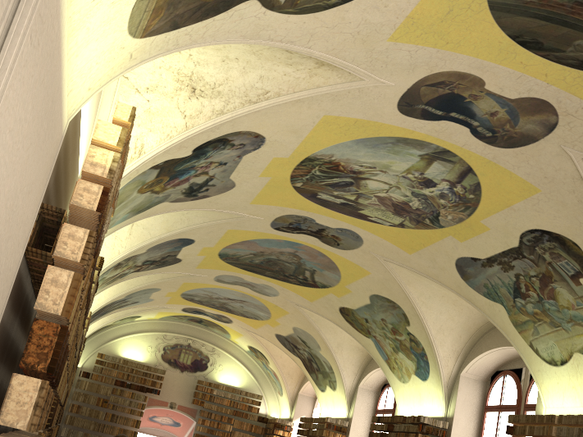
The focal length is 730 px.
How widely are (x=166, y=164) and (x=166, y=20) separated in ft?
18.1

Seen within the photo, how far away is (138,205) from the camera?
567 inches

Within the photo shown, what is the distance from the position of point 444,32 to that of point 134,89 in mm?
4627

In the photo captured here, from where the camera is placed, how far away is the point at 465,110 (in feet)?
38.6

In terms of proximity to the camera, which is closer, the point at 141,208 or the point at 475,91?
the point at 475,91

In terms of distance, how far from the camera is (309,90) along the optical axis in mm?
11304

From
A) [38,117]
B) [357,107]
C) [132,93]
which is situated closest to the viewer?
[38,117]

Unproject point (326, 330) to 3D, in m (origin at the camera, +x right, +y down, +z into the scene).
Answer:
(1.33, 4.23, 27.27)

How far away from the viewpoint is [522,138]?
39.6ft

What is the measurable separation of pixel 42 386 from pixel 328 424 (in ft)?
72.0

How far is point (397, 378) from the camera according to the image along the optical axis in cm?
2377

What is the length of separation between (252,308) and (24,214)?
23.9m

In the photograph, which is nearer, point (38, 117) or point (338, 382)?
point (38, 117)

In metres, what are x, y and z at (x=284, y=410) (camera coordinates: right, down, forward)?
(-0.37, 9.74, 36.50)

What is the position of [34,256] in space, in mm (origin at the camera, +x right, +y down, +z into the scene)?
(-2673, 392, 7497)

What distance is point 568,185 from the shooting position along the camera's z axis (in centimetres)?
1267

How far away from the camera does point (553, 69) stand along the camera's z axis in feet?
33.6

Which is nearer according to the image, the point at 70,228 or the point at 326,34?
the point at 70,228

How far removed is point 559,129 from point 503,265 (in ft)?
16.7

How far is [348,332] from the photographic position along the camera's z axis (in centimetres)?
2533

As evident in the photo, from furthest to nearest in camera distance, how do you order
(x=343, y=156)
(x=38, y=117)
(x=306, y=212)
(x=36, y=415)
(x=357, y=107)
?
(x=306, y=212)
(x=343, y=156)
(x=357, y=107)
(x=36, y=415)
(x=38, y=117)

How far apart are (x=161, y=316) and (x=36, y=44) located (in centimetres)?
3183

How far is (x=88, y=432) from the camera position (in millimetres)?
34192
